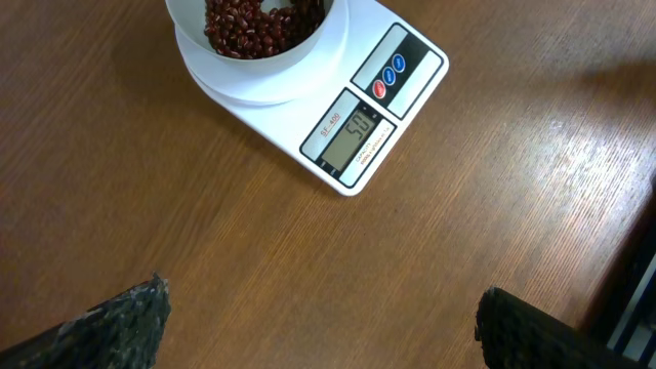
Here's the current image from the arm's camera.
(1) Camera distance of the scale located at 333,108, in inches? No need to be exact. Write numbers in words.
Solution: Eleven inches
(2) What's the camera's distance to the display located at 359,127, in inches? No need to be exact. Write numbers in words.
Solution: Eleven inches
(3) Is the white bowl located at 277,66 leftward or rightward of the gripper?
Solution: Left
